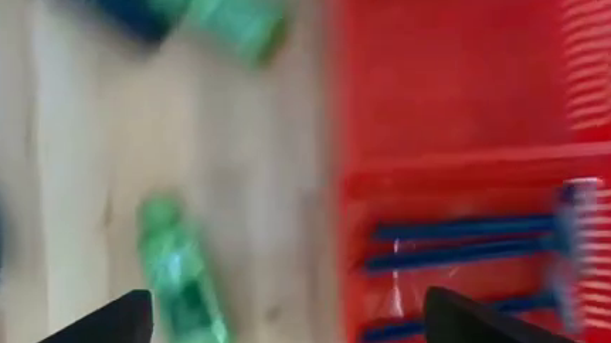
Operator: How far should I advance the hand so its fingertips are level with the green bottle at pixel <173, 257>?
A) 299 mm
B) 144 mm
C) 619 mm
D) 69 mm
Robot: B)
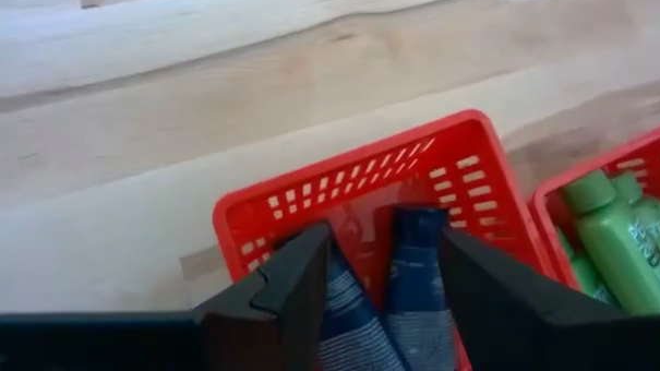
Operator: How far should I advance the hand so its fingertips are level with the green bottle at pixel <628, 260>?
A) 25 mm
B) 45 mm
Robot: B)
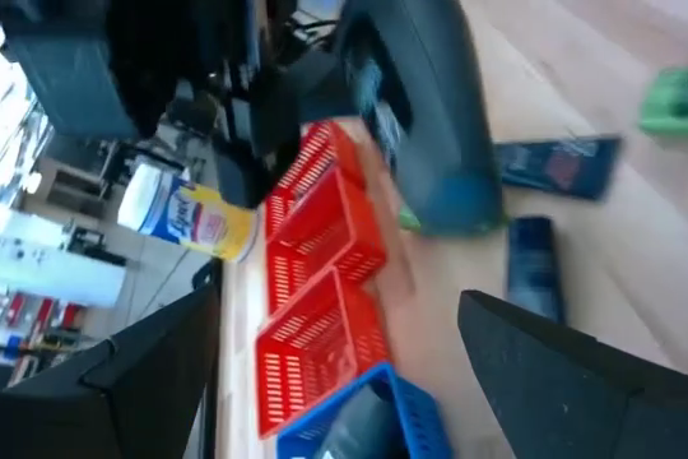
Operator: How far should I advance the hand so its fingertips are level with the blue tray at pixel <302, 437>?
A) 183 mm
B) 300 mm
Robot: A)
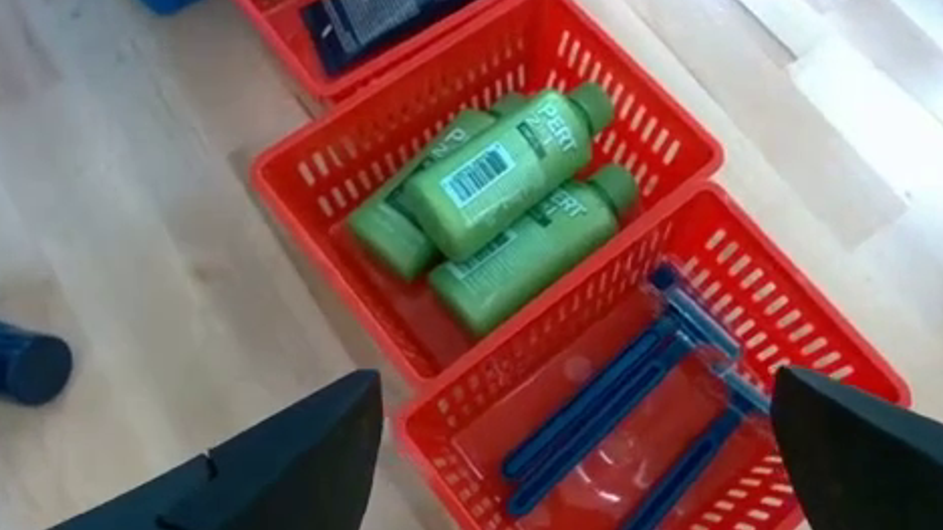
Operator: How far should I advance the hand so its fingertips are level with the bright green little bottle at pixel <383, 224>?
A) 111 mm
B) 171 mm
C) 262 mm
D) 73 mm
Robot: B)
